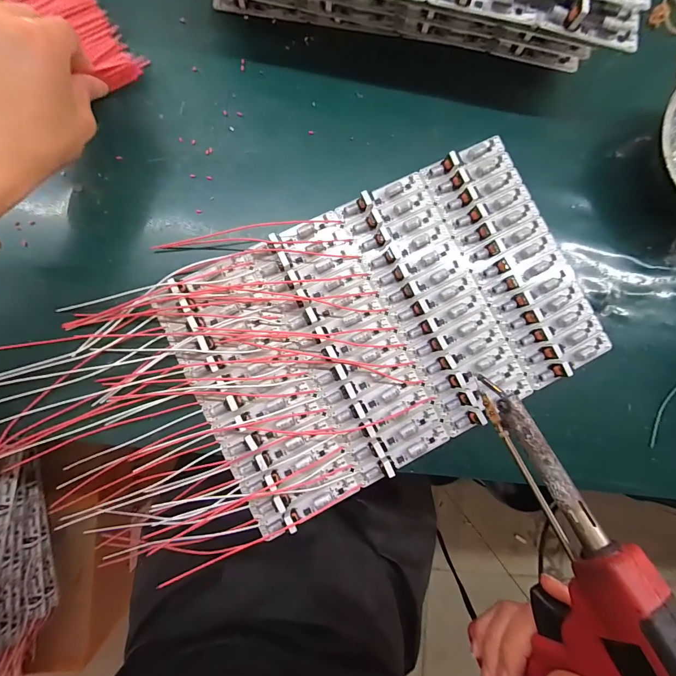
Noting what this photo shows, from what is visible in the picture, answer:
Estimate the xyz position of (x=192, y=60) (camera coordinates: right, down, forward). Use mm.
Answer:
(-111, -213, 259)

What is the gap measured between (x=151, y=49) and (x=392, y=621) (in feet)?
1.795

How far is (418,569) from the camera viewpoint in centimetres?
38.9

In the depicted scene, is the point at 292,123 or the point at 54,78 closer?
the point at 54,78

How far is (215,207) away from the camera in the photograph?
0.835 ft

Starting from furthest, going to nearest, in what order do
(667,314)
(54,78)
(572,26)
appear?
(667,314), (572,26), (54,78)

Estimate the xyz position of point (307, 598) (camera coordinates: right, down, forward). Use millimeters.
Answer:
(-29, 245, 319)

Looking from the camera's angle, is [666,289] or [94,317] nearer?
[94,317]

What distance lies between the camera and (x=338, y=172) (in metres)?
0.267

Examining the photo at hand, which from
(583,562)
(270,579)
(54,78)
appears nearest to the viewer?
(583,562)

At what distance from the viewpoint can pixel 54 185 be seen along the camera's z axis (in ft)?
0.800

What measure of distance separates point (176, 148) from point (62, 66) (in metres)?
0.072

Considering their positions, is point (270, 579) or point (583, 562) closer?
point (583, 562)

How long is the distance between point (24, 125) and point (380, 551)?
0.447 metres

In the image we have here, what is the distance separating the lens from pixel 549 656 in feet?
0.631

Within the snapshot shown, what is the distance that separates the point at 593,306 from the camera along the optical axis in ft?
0.883

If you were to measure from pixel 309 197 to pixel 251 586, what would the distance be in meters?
0.343

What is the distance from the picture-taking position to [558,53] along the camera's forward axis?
26.4cm

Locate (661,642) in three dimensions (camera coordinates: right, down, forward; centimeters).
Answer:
(13.6, 12.8, 14.3)

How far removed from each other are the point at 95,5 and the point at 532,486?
44.0 centimetres

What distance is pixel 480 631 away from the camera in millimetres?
236

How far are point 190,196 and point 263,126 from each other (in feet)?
0.255

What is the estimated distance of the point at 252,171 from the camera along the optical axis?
258 mm
